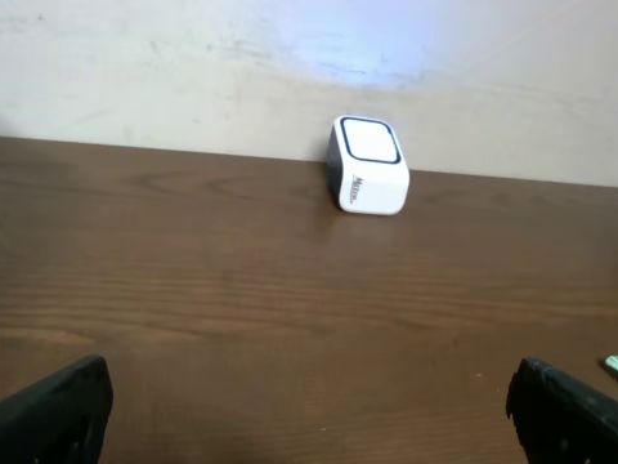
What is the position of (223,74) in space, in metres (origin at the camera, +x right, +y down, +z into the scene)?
(-0.111, -0.205, 0.542)

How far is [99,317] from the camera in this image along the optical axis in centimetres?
31.4

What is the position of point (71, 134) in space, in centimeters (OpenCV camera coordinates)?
(-30.9, -12.6, 53.9)

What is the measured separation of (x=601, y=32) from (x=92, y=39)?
71.8cm

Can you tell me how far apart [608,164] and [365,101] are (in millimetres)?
518

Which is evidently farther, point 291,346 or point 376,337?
point 376,337

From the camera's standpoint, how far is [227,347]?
12.33 inches

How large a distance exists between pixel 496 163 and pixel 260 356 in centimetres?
58.3

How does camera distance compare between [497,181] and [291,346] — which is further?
[497,181]

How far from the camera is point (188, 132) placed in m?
0.573

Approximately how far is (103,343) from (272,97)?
395 mm

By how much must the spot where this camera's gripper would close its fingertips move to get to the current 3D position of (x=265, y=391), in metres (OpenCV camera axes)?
(-0.029, 0.076, 0.193)

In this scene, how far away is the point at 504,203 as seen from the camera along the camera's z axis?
65.6 cm

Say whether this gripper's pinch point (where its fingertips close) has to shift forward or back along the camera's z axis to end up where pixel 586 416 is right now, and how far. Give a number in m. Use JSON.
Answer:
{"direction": "back", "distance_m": 0.026}

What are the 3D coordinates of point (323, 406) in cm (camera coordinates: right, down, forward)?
(1.0, 12.0, 28.6)

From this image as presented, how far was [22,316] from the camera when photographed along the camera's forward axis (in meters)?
0.300

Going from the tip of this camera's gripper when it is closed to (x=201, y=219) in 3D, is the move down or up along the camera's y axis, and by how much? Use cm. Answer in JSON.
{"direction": "up", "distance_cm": 4.7}

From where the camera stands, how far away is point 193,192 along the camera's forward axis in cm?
49.8

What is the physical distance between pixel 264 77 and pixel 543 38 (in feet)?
1.376

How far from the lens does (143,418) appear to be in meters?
0.255

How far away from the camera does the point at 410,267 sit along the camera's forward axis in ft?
1.482

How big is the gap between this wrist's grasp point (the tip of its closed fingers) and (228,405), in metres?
0.202

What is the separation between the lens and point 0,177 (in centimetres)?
44.6

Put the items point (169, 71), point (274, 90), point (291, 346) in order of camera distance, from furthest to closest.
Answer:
point (274, 90)
point (169, 71)
point (291, 346)

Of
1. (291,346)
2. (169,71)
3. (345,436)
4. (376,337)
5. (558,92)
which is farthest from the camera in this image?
(558,92)

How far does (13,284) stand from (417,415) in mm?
323

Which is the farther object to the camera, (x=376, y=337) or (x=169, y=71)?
(x=169, y=71)
